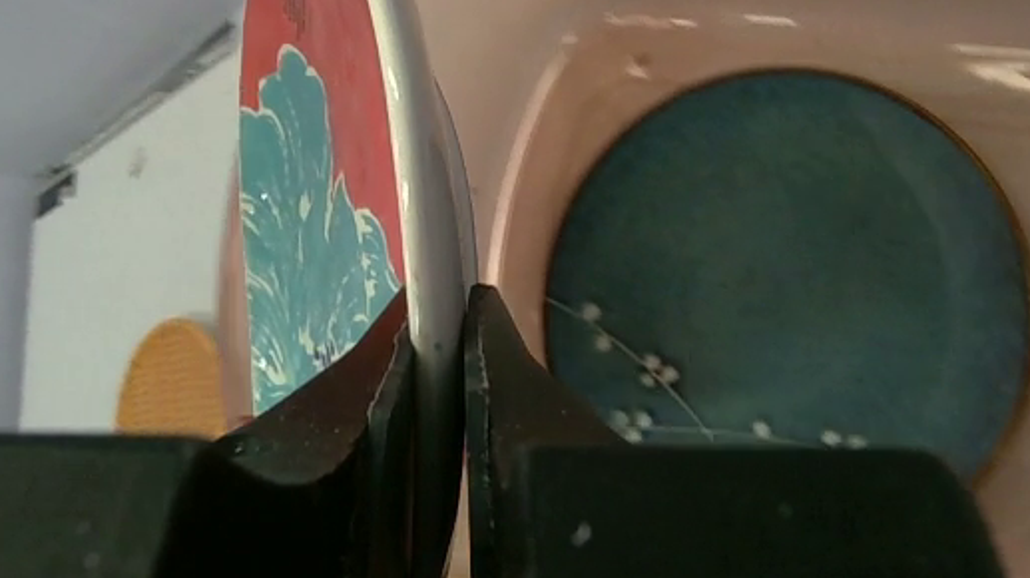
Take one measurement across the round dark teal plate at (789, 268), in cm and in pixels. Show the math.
True size ≈ 20.6 cm
Edge pixels: (558, 237), (1027, 290)
Size in the image = √((1027 − 558)² + (290 − 237)²) = 472 px
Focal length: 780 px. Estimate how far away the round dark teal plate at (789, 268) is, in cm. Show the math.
Distance = focal length × true size / size in the image = 780 × 20.6 / 472 = 34.0 cm
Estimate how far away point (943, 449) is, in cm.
29.0
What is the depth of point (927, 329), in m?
0.30
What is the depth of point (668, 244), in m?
0.38
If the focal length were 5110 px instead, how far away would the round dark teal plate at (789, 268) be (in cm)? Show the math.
Distance = focal length × true size / size in the image = 5110 × 20.6 / 472 = 223.0 cm
